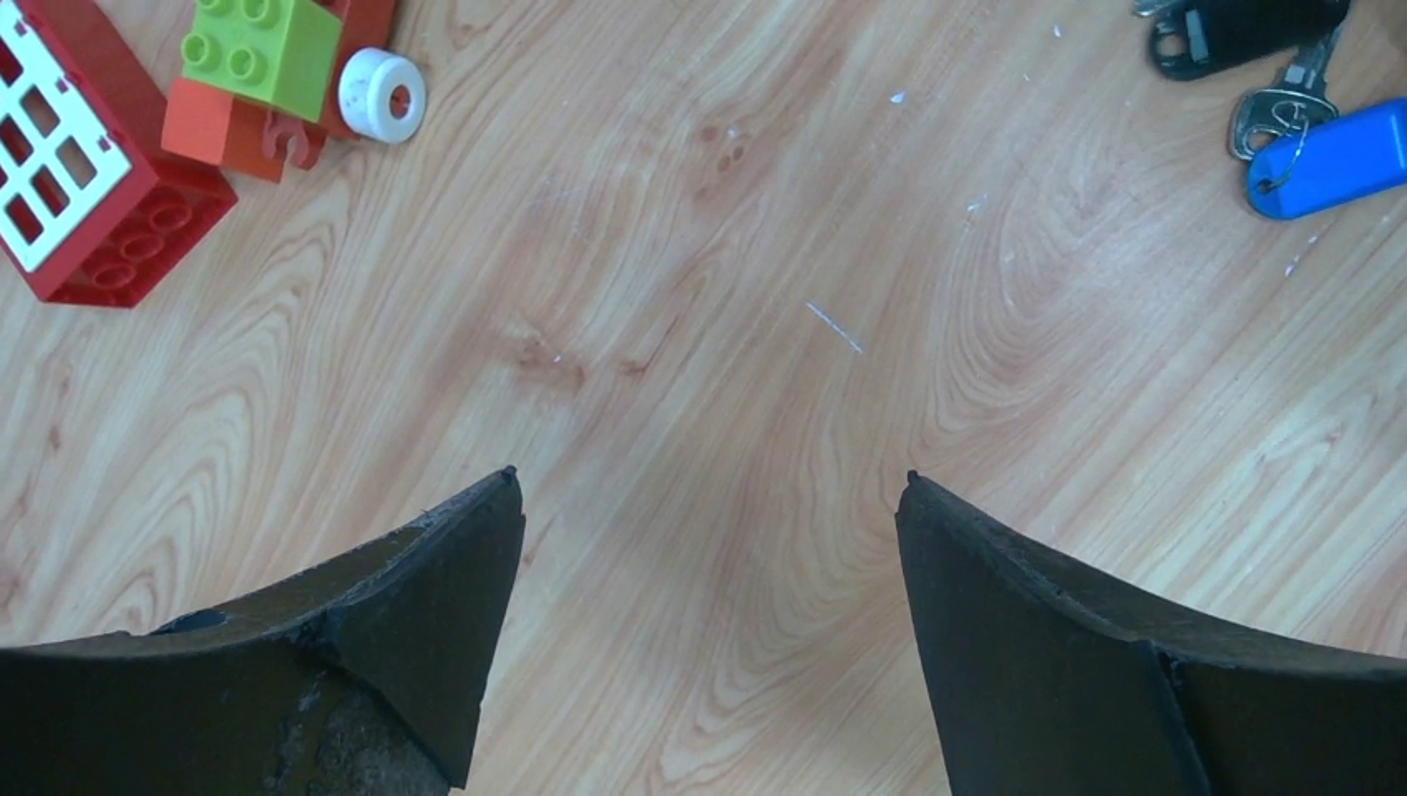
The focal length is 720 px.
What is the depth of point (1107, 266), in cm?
20.7
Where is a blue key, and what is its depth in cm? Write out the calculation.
Pixel: (1346, 166)
Edge pixels: (1319, 125), (1345, 203)
Apparent span = √((1345 - 1319)² + (203 - 125)²) = 82 px
Real span ≈ 2.2 cm
Distance = focal length · real span / apparent span = 720 · 2.2 / 82 = 19.3 cm
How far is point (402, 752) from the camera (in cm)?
9.1
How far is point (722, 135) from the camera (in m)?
0.226
